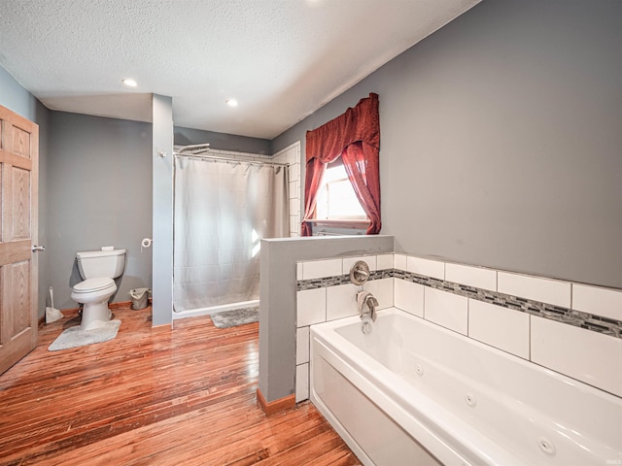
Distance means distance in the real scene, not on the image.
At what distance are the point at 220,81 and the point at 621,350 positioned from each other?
3.02 m

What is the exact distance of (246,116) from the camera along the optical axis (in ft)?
10.4

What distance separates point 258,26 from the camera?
1667 millimetres

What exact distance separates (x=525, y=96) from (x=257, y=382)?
228 cm

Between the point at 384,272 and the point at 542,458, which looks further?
the point at 384,272

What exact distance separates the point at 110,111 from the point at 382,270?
345 cm

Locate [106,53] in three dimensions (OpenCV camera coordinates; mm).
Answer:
(-1515, -1328, 1951)

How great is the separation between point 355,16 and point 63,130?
342cm

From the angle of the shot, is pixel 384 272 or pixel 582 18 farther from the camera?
pixel 384 272

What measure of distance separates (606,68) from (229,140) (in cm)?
378

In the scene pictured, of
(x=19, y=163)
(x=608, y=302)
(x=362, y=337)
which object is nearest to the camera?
(x=608, y=302)

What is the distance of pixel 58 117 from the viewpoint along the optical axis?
3004 millimetres

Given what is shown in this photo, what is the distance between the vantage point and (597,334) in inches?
41.4

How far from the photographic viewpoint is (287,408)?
1.57 m

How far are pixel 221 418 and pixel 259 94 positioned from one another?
2.67 metres

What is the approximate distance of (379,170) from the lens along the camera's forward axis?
2.11m

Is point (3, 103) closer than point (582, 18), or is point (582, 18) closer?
point (582, 18)

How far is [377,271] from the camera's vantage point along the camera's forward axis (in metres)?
1.90

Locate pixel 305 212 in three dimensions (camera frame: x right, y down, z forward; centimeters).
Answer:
(-6, -24, 307)

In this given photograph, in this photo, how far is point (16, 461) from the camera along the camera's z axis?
1.24 metres

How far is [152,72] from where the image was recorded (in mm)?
2211

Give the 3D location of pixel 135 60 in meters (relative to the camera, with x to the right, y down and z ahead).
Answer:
(-1.36, -1.34, 2.05)

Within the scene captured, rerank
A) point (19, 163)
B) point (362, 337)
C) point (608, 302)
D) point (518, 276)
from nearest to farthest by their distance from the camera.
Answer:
point (608, 302) → point (518, 276) → point (362, 337) → point (19, 163)
